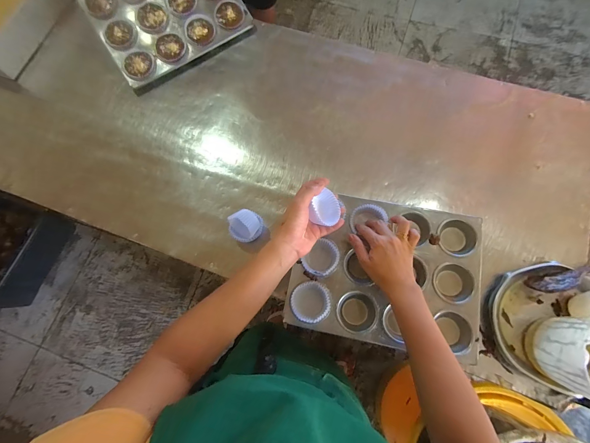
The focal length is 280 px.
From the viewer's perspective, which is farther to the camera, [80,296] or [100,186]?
[80,296]

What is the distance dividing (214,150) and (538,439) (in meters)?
0.80

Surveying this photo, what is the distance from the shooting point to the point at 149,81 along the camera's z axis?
669 mm

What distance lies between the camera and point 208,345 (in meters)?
0.38

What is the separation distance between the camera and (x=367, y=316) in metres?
0.52

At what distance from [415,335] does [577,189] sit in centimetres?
47.1

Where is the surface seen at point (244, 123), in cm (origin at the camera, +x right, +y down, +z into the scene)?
(-11.4, -22.2, 63.5)

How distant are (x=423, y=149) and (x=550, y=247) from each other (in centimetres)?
29.7

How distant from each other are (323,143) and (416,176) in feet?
0.68

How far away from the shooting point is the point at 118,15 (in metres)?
0.67

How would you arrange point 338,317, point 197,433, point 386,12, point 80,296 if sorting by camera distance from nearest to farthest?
point 197,433
point 338,317
point 80,296
point 386,12

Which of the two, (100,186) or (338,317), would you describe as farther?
(100,186)

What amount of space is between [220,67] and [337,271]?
1.792 feet

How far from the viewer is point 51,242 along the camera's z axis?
4.605 ft

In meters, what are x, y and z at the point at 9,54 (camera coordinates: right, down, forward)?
(-0.700, -0.408, 0.689)

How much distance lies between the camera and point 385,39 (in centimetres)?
174.3

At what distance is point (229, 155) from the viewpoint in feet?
2.01

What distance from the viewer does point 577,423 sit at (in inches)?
47.97

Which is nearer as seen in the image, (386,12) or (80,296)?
(80,296)

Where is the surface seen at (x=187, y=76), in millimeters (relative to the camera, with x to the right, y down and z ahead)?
(-254, -343, 668)

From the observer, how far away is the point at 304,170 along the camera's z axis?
60.5 centimetres

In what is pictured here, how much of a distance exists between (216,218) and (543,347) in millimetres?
600

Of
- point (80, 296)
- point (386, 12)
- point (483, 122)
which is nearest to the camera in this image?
point (483, 122)
